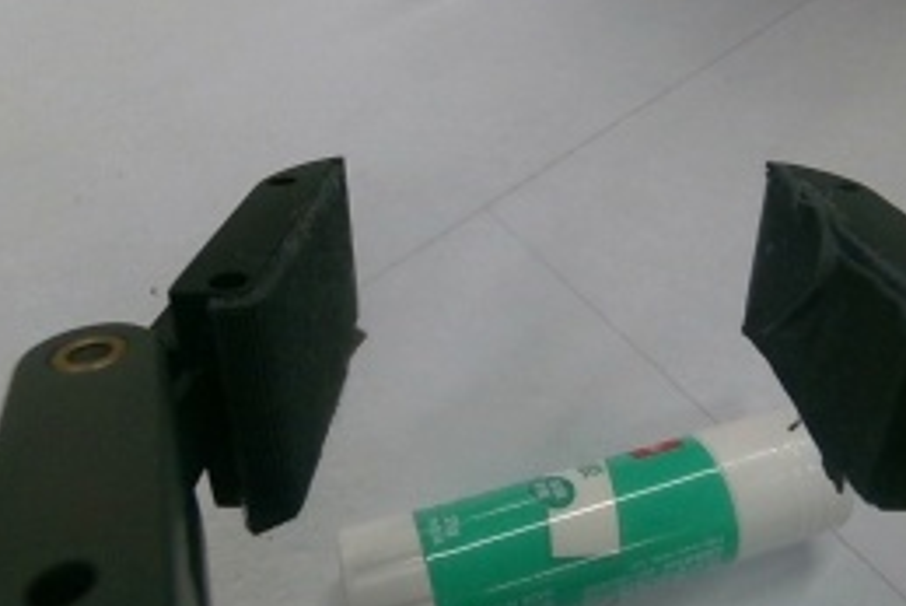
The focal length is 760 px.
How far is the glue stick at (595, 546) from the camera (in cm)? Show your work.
Real size ≈ 2.3 cm
Endpoints: (574, 471), (610, 595)
Size in pixels = √((610 - 574)² + (595 - 471)²) = 129 px
Depth = focal length × real size / size in pixels = 760 × 2.3 / 129 = 13.6 cm
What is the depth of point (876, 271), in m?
0.084
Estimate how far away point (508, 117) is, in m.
0.226
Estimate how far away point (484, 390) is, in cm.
17.6
